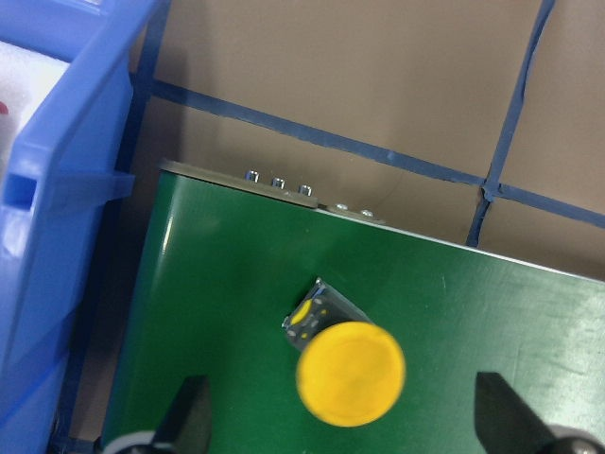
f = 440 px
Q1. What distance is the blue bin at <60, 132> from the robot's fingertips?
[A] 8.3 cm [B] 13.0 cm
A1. [B]

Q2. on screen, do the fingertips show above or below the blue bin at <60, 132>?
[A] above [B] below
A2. [B]

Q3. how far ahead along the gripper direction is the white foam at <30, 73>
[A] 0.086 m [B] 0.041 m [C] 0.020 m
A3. [A]

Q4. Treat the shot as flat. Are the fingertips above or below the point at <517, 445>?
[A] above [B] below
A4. [A]

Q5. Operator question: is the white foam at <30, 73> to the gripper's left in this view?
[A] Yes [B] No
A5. [A]

